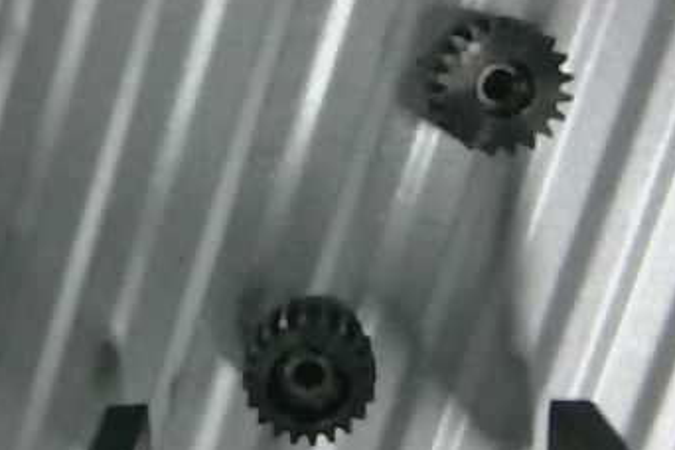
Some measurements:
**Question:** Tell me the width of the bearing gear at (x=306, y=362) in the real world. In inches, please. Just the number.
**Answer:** 0.8

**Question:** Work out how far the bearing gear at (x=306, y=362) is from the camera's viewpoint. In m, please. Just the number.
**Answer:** 0.148

